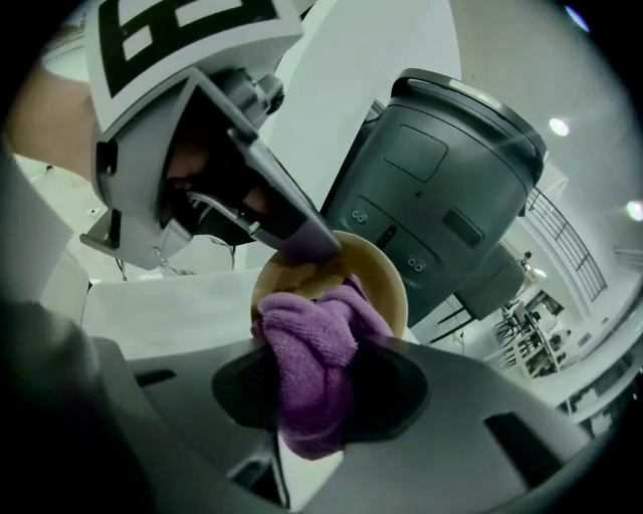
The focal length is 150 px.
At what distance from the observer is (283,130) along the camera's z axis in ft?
0.90

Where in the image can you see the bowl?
[380, 278]

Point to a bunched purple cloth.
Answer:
(309,352)

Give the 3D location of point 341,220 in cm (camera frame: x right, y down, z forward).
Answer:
(6.6, -11.5, 52.0)

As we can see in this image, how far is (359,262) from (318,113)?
0.37m

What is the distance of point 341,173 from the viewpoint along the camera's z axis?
51.1 cm

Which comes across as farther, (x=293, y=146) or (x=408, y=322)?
(x=408, y=322)

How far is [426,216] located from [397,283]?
0.34m

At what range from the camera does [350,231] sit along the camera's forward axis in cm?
50.3

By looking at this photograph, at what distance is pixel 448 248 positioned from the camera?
0.33 m

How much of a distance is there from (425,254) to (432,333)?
114.1 centimetres

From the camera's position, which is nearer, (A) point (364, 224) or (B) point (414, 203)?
(B) point (414, 203)

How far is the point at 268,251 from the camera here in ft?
1.64

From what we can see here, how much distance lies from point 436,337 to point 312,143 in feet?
4.79

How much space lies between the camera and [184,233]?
6.6 centimetres

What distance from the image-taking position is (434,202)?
0.33m

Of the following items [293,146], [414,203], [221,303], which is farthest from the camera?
[414,203]

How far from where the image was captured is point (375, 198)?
42.7 centimetres

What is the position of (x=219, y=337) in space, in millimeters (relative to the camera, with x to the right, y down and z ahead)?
(-124, 102, 149)
